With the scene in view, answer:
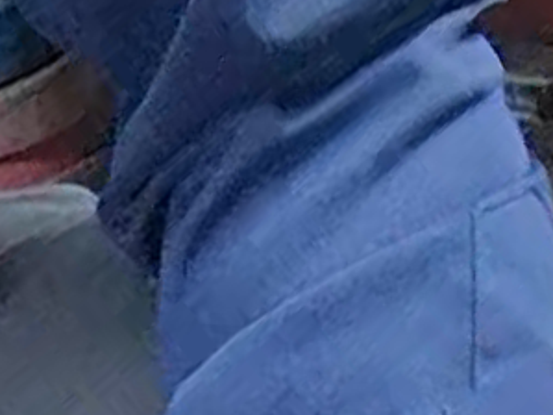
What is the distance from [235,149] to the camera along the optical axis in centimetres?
25.7

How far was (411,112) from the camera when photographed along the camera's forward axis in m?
0.255

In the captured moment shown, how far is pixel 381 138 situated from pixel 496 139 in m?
0.037

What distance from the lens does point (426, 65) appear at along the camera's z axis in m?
0.260

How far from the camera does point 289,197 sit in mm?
249

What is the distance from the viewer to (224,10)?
0.245 metres

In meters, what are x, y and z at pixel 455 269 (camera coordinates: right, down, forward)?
(0.038, 0.013, 0.241)

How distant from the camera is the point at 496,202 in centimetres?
25.5

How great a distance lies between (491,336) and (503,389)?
13 millimetres

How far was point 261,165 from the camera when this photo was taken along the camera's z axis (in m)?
0.253

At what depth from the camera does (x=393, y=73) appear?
10.05 inches

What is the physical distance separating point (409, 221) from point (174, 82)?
0.201 feet

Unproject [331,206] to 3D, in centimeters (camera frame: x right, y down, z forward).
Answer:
(1.2, 0.0, 24.5)

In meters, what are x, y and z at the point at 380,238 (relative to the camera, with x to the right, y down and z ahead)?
(0.022, 0.006, 0.243)

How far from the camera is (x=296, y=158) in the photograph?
0.250 m

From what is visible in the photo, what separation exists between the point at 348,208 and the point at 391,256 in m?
0.014

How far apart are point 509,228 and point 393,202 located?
0.094ft

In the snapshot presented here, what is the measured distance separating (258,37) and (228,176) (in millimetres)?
33
